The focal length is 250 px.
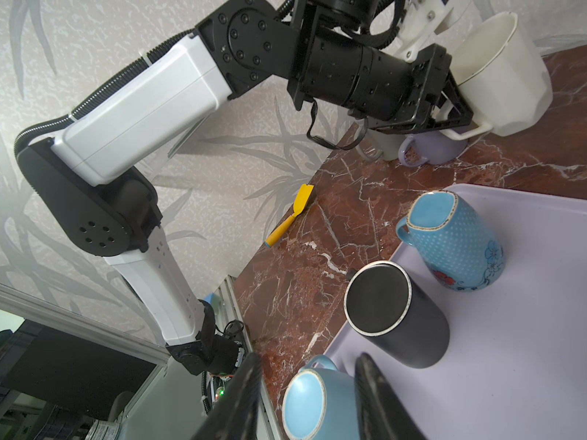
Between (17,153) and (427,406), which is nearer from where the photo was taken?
(17,153)

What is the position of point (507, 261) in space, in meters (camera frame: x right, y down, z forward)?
(0.245, 0.045, 0.271)

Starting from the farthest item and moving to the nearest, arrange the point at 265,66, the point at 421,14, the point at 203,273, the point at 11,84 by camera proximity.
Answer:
the point at 203,273 → the point at 11,84 → the point at 421,14 → the point at 265,66

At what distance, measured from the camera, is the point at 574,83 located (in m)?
0.332

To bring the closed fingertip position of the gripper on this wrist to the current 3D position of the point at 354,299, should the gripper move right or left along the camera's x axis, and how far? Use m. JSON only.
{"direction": "right", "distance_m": 0.067}

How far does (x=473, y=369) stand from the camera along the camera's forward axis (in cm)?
24.2

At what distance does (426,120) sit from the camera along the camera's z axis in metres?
0.234

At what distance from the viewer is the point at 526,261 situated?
0.258 m

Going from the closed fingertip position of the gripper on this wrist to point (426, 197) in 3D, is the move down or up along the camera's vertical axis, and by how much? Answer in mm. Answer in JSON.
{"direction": "up", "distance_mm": 74}

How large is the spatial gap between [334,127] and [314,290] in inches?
22.04

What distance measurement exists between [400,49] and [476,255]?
0.222 meters

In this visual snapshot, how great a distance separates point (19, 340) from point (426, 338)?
2.366 metres

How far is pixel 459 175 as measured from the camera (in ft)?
1.267

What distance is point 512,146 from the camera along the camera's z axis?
0.348 m

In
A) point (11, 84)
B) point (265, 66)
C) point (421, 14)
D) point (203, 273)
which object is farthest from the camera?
point (203, 273)

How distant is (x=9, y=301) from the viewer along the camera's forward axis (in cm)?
61.0

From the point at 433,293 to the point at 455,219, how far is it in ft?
0.388

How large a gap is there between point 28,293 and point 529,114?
1032 mm

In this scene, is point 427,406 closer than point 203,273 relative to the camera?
Yes

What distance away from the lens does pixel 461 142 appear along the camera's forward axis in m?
0.401

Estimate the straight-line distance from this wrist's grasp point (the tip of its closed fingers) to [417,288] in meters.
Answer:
0.199

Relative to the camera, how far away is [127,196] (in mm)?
301

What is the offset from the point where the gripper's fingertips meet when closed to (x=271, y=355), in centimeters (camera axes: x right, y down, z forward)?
(-4.4, 18.8, 37.3)

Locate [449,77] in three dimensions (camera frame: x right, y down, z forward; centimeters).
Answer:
(16.3, -13.9, 25.2)

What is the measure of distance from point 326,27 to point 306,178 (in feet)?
2.018

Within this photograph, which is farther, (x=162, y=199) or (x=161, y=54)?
(x=162, y=199)

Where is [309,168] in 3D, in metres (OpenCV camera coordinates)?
(0.055, -0.161, 0.839)
